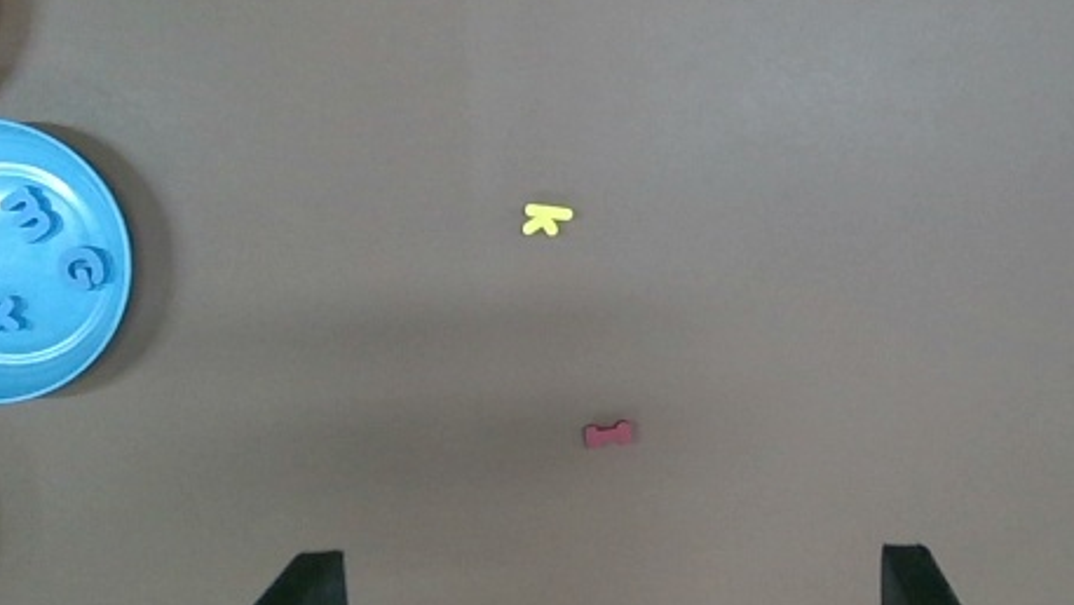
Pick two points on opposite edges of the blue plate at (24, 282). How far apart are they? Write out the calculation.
Actual span ≈ 19.0 cm
Edges: (24, 125), (24, 397)
Span in the image = 397 - 125 = 272 px
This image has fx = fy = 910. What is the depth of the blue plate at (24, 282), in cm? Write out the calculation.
Distance = focal length × actual span / span in the image = 910 × 19.0 / 272 = 63.6 cm
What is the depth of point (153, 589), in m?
0.669
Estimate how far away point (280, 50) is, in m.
0.639
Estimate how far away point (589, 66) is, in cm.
64.3
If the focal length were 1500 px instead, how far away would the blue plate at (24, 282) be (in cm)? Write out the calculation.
Distance = focal length × actual span / span in the image = 1500 × 19.0 / 272 = 104.8 cm
